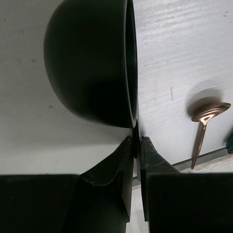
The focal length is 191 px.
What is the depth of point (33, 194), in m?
0.03
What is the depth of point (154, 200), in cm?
3.1
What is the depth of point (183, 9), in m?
0.08
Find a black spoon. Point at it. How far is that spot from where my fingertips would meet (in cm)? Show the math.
Where the fingertips would meet: at (136, 139), depth ~ 14.9 cm
Black spoon: at (94, 63), depth ~ 7.4 cm
Ahead = object depth - fingertip depth = 7.4 - 14.9 = -7.5 cm
Right of the fingertips ~ -1.3 cm
Down from the fingertips ~ -3.8 cm
Total distance = sqrt(ahead**2 + right**2 + down**2) = sqrt((-7.5)**2 + (-1.3)**2 + (-3.8)**2) = 8.5 cm
